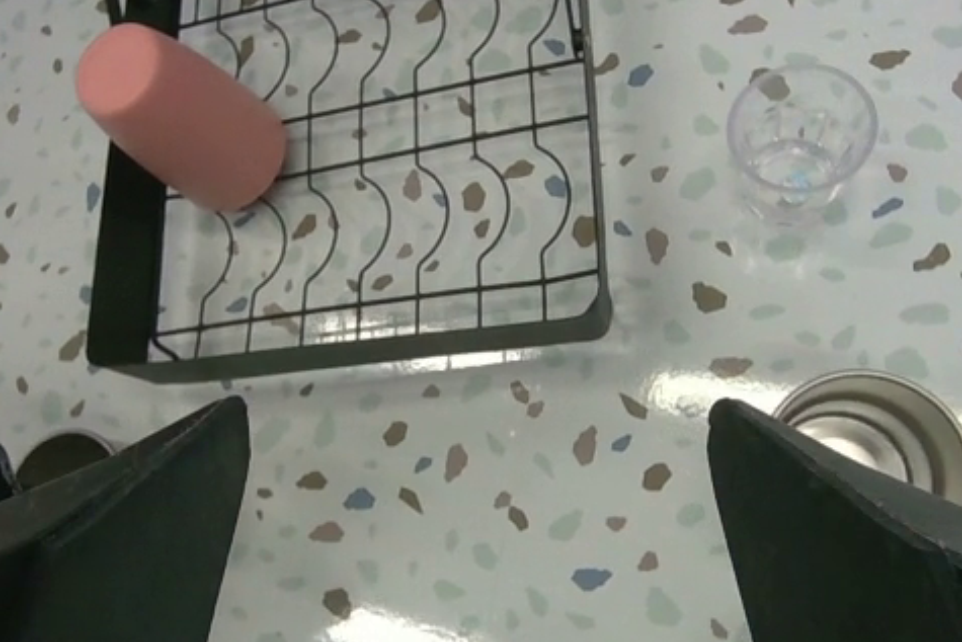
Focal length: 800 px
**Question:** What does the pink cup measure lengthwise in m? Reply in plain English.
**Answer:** It measures roughly 0.122 m.

